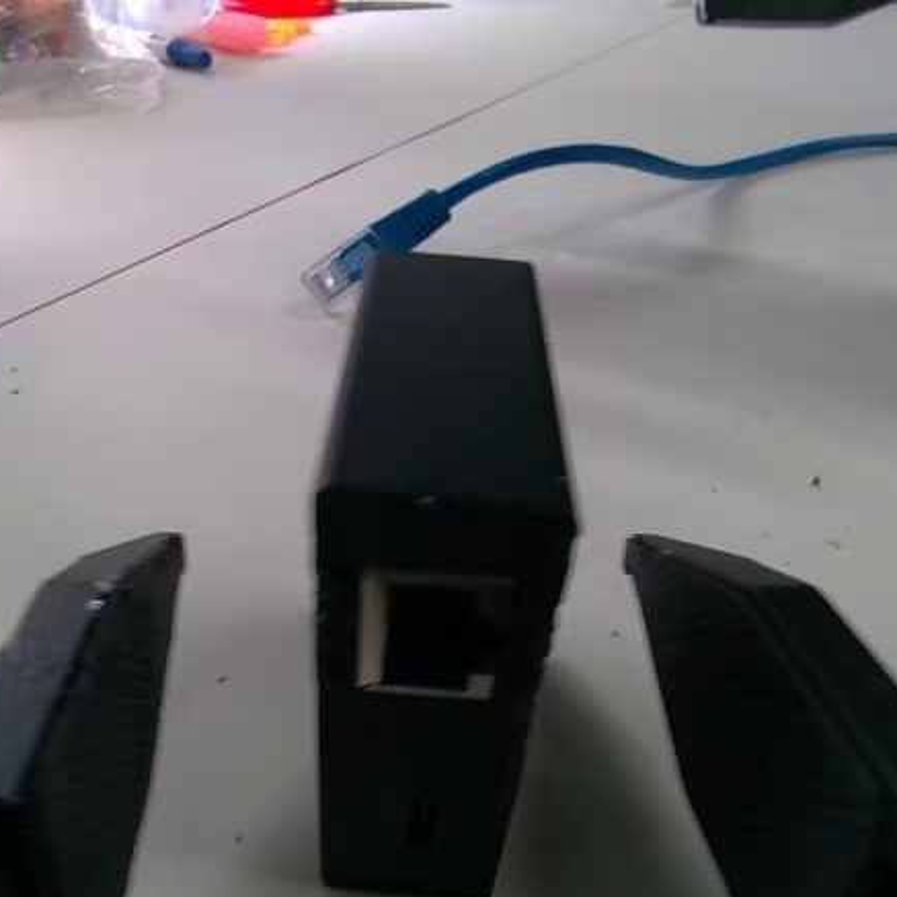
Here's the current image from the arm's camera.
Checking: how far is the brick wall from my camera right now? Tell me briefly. The camera can't see the brick wall from here.
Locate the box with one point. 446,565
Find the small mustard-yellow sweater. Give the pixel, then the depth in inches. I don't see any small mustard-yellow sweater in this image.
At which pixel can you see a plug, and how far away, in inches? 341,267, 8.0 in
